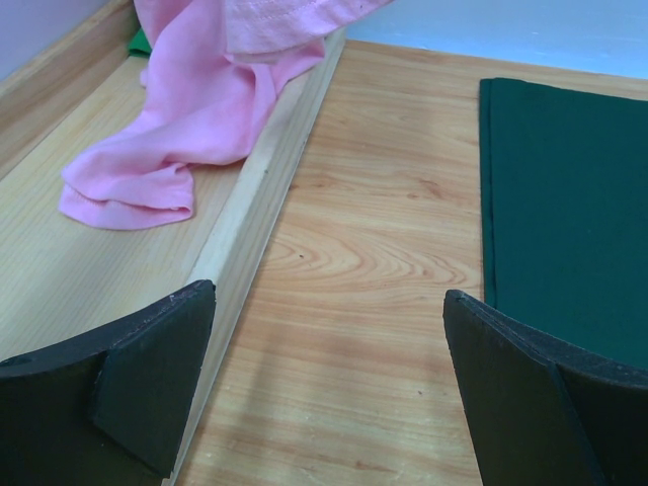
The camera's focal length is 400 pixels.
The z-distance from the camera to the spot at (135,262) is 10.3 inches.
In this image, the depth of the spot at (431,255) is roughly 11.0 inches.
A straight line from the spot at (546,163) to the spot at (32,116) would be 17.1 inches long.
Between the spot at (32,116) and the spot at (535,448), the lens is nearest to the spot at (535,448).
